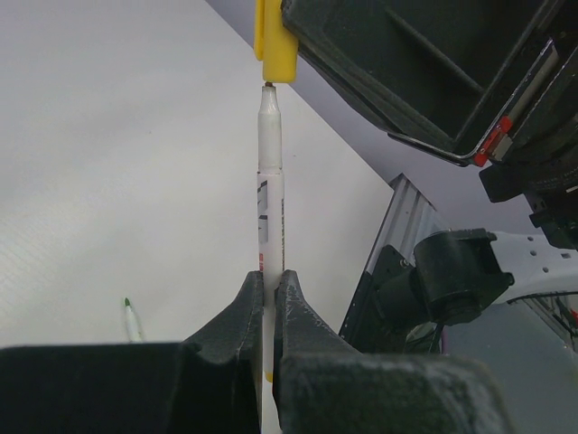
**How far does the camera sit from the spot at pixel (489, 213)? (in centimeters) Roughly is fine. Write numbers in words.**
Sixty-four centimetres.

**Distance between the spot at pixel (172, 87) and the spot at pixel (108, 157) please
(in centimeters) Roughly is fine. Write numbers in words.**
Fourteen centimetres.

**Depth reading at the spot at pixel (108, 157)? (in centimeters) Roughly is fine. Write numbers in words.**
Thirty-three centimetres.

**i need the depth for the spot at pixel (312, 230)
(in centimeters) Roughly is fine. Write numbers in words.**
Forty-five centimetres.

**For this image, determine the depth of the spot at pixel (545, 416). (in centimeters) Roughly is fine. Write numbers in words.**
Fifty-six centimetres.

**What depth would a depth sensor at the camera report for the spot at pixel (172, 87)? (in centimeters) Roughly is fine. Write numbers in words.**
Forty-two centimetres.

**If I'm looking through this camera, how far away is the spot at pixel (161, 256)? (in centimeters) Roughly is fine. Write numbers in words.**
Thirty-one centimetres.

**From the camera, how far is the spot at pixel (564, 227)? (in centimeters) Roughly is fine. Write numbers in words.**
Twenty-two centimetres.

